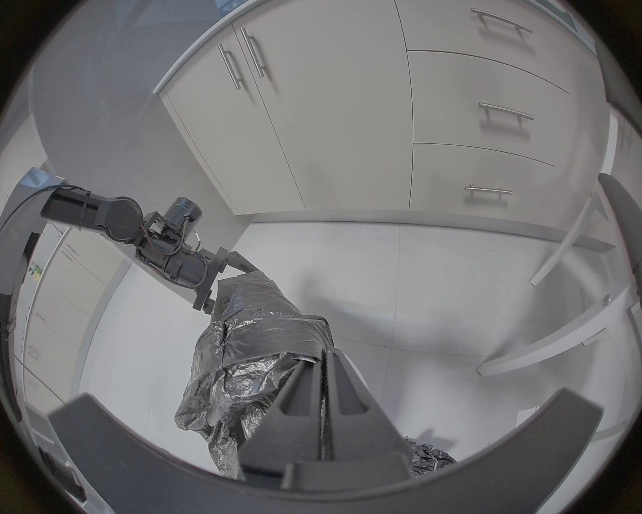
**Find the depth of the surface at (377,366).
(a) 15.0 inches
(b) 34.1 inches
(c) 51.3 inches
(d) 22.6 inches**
(a)

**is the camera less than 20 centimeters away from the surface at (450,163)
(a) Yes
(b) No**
(b)

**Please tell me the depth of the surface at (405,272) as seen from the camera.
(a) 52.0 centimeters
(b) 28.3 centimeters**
(a)

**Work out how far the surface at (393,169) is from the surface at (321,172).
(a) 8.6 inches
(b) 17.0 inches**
(a)

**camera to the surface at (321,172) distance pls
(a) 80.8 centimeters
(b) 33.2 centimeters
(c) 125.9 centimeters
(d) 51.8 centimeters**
(d)

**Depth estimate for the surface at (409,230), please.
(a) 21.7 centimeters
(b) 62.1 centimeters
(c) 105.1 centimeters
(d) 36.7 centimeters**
(b)

